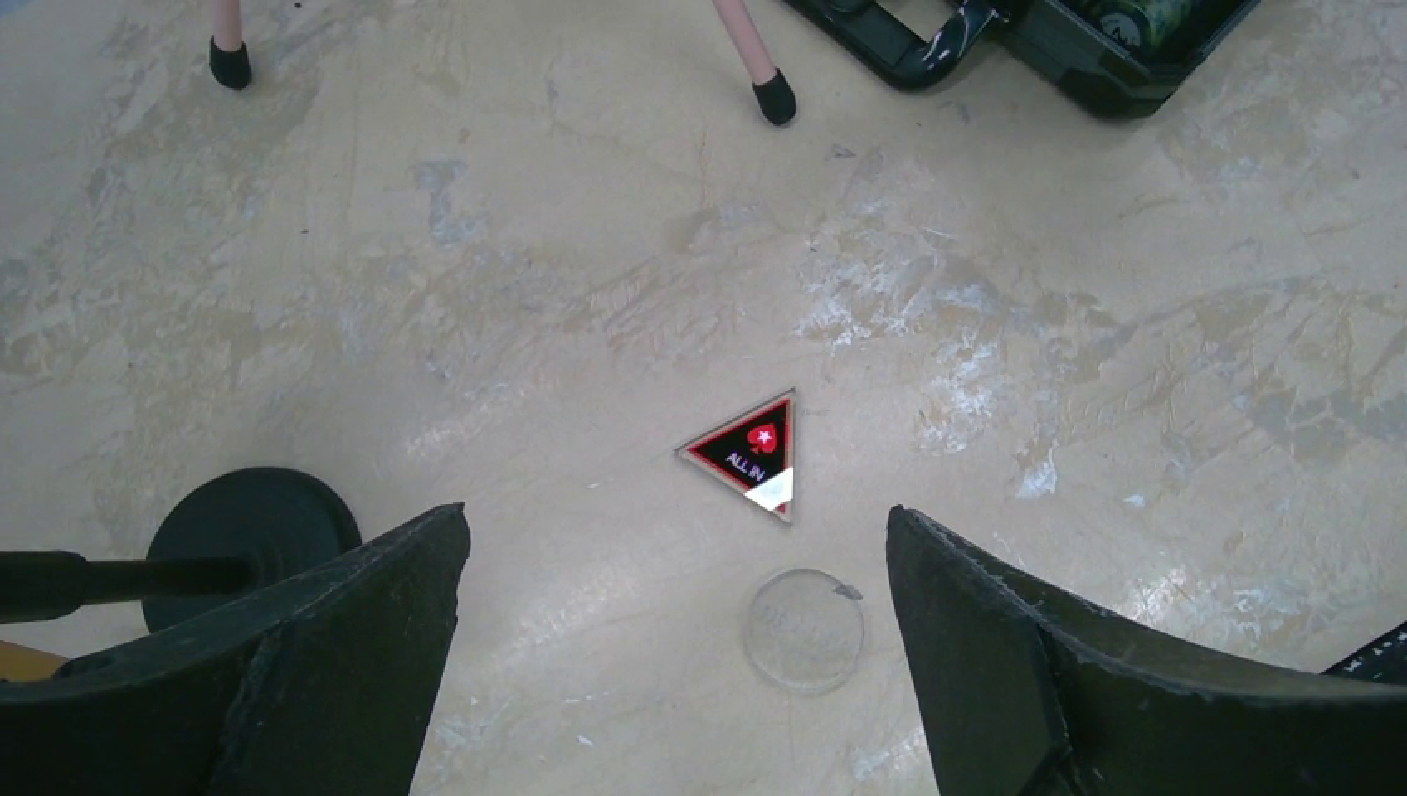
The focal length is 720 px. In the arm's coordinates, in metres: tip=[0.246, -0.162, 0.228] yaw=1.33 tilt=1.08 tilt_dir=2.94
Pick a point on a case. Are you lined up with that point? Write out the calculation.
Case: pixel (1120, 82)
Where the gripper would land if it went straight down: (726, 553)
Gap right in the image ≈ 0.202 m
Gap up in the image ≈ 0.231 m
Image right, in the arm's axes = (cos(yaw), sin(yaw)) = (cos(1.33), sin(1.33)) = (0.238, 0.971)
Image up, in the arm's axes = (-sin(yaw), cos(yaw)) = (-0.971, 0.238)
Move = gap right × image right + gap up × image up = 0.202 × (0.238, 0.971) + 0.231 × (-0.971, 0.238) = (-0.176, 0.251) m
Target = tip + move = (0.246, -0.162) + (-0.176, 0.251) = (0.070, 0.089) m
Length of the move = √((-0.176)² + 0.251²) = 0.307 m
Lined up (within 0.02 m)? 0.307 ≥ 0.02, so no
